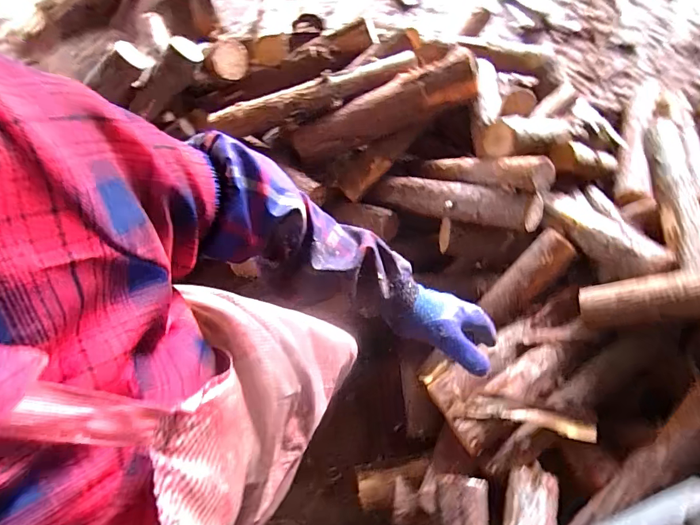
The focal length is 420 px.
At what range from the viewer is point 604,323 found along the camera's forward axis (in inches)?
34.67

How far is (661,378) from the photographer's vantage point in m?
0.873

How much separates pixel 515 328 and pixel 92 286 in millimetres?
967

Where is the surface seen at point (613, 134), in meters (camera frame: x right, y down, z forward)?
(0.798, -0.385, 1.227)

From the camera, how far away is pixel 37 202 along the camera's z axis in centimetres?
18.3

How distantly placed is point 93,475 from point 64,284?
0.097 m

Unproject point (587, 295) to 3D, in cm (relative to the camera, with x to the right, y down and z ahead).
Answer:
(53.6, 7.4, 91.7)

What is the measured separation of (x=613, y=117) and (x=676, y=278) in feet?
3.056

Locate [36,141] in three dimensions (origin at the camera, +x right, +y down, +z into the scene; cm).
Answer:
(-12.4, -4.8, 17.5)

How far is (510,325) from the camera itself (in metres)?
1.030

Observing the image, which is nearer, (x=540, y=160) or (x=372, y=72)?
(x=540, y=160)

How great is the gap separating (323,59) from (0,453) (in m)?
1.301

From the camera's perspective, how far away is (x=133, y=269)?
9.05 inches

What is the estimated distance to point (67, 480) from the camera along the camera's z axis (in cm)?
20.5

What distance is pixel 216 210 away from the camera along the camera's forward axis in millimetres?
354

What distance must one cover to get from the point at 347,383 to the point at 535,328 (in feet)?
1.871

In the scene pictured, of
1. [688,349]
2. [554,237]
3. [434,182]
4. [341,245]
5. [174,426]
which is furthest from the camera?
[434,182]

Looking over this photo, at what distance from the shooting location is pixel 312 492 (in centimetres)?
123.1

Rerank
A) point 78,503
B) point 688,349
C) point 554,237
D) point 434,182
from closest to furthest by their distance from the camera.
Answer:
point 78,503, point 688,349, point 554,237, point 434,182

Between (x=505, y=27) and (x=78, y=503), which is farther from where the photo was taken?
(x=505, y=27)

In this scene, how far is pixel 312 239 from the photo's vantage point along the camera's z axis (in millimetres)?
408

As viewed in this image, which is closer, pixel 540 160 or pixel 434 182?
pixel 540 160

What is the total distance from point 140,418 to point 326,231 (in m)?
0.251
